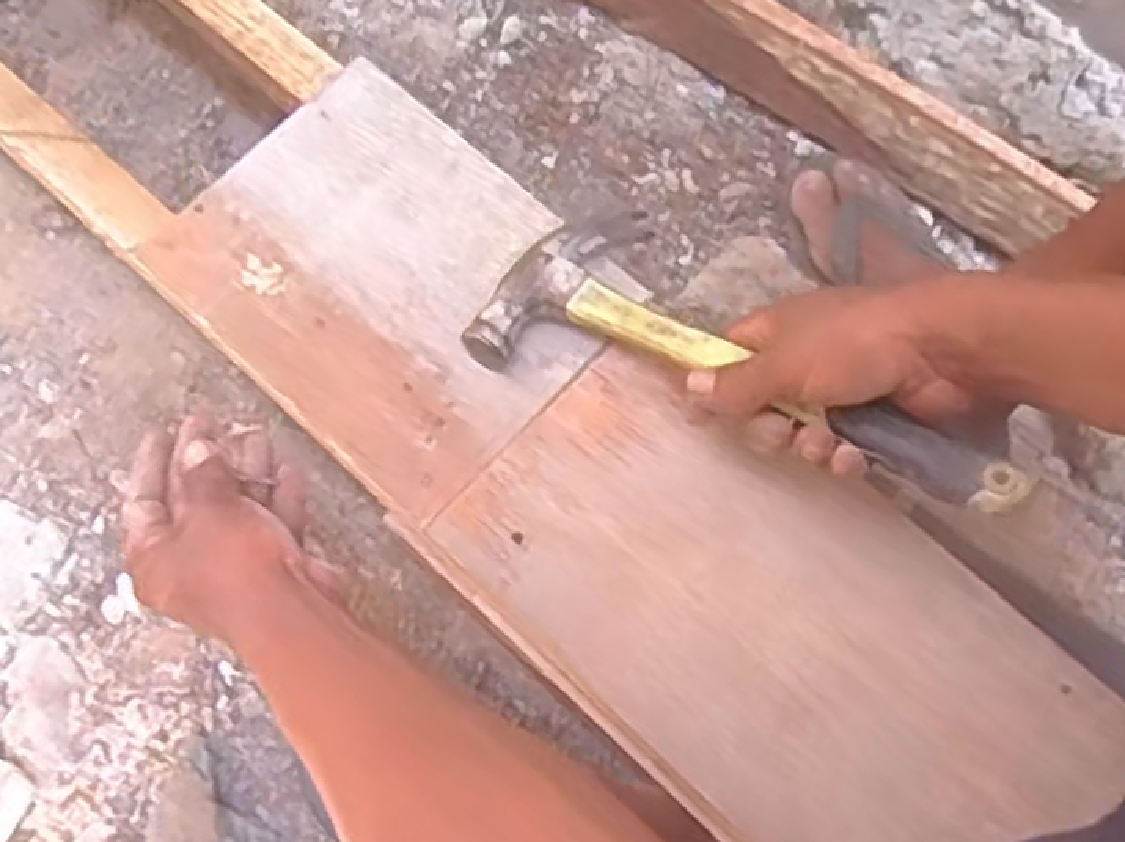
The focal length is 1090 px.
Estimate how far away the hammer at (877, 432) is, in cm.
53.1
